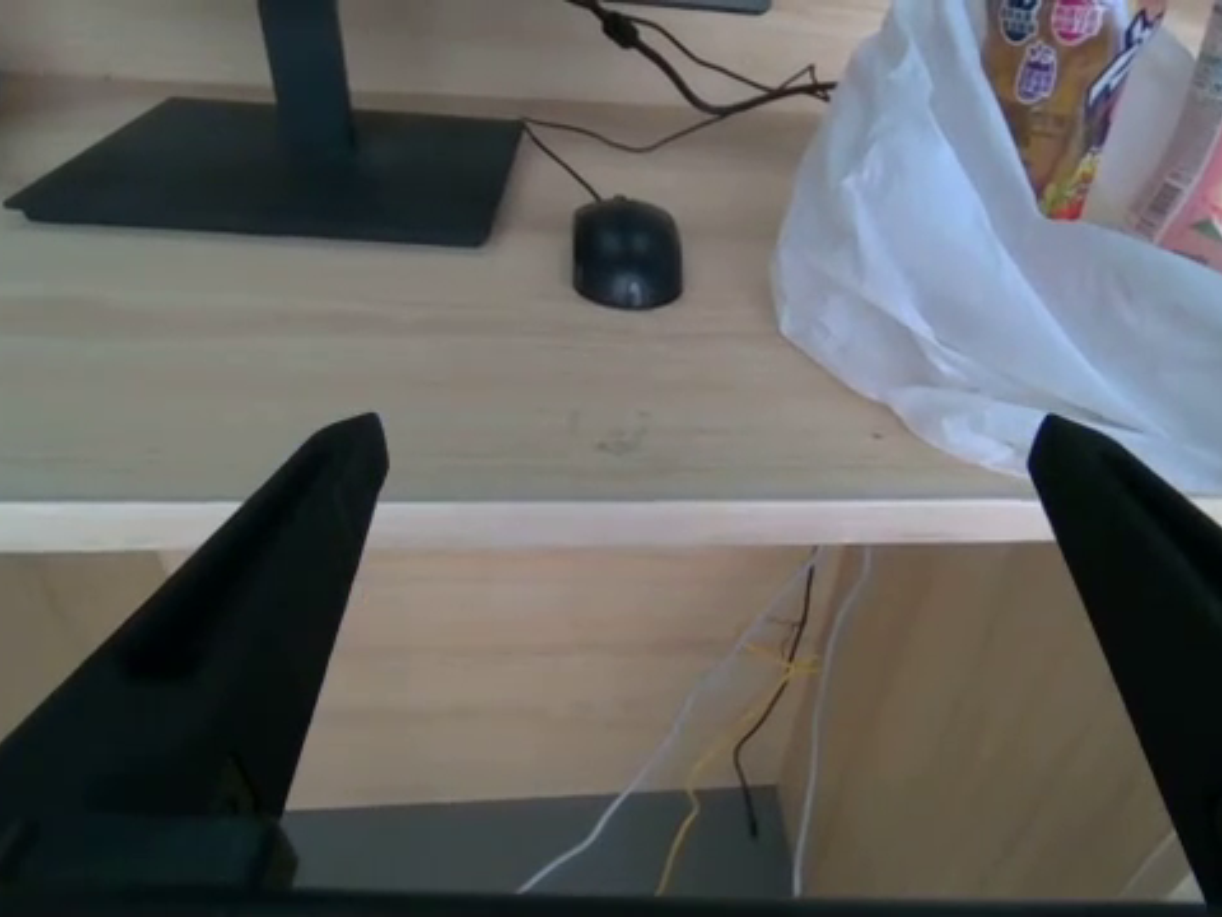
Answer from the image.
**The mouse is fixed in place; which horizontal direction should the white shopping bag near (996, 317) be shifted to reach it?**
left

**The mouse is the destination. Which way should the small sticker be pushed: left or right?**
left

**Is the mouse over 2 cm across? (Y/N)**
Y

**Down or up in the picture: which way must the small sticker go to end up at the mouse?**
down

